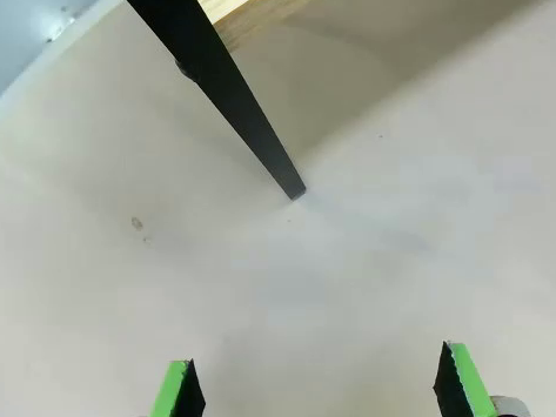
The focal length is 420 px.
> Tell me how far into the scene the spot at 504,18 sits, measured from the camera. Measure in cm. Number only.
23.7
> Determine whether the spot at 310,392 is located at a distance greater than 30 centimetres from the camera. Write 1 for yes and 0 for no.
0
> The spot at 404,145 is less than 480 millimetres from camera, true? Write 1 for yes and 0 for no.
1
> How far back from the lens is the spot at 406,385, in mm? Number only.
212
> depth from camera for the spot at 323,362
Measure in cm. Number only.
22.2
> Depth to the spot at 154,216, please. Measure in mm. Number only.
250
